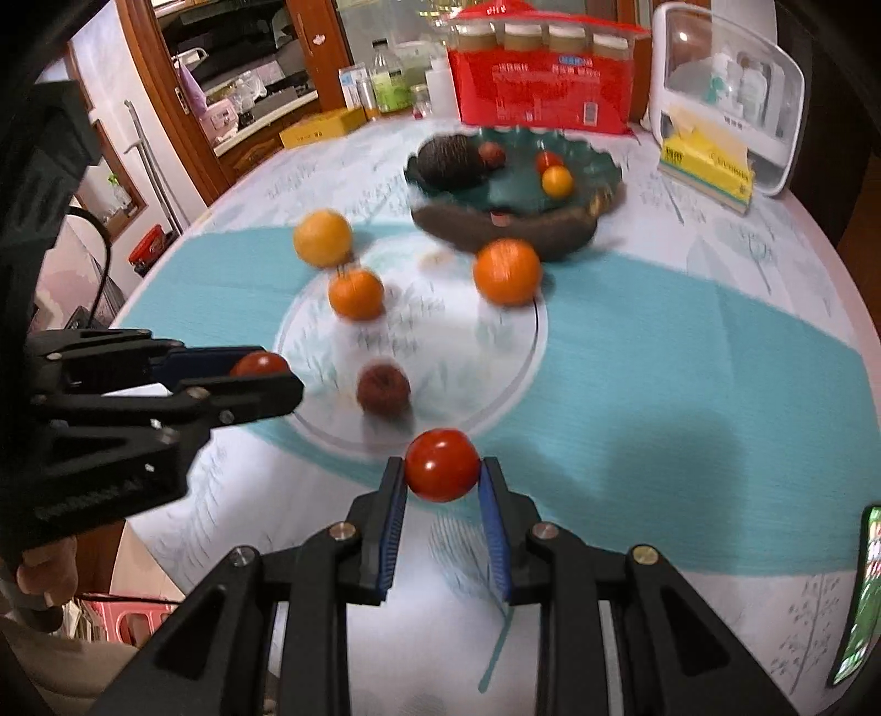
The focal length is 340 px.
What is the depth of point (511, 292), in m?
0.20
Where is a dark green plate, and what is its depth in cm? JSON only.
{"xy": [512, 190], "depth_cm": 29.7}
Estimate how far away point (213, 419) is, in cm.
8.8
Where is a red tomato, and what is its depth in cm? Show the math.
Location: (441, 463)
Edge pixels: (442, 429), (442, 502)
Size in the image = 502 − 429 = 73 px
Physical size ≈ 2.5 cm
Depth = focal length × physical size ÷ size in the image = 340 × 2.5 ÷ 73 = 11.6 cm
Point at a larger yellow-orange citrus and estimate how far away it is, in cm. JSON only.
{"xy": [322, 237], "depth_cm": 25.0}
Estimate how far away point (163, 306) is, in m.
0.33
